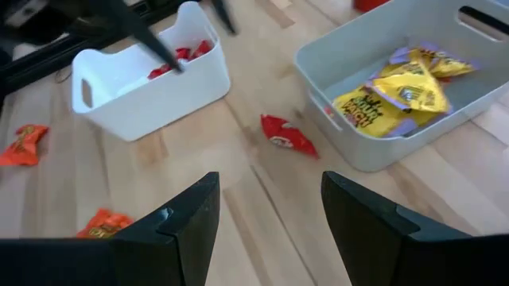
If a hook dragged the yellow Sour Patch packet at [406, 83] horizontally until it reached the nearer side edge of the picture, would it move left or right?
right
Splitting the image down the middle, would the right piece hold less or more of the yellow Sour Patch packet at [406, 83] than the left piece?
more
